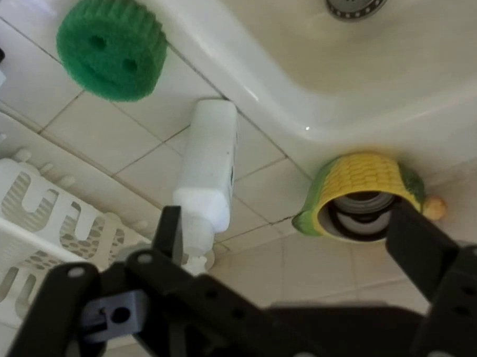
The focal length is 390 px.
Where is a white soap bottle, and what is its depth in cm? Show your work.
Pixel: (202, 193)
Opposite edges: (178, 181), (232, 186)
Span in the image = sqrt((232 - 178)**2 + (186 - 181)**2) = 54 px
True span ~ 5.0 cm
Distance from the camera = focal length * true span / span in the image = 390 * 5.0 / 54 = 36.1 cm
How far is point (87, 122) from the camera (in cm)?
47.0
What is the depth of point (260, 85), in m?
0.41
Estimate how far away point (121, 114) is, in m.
0.45
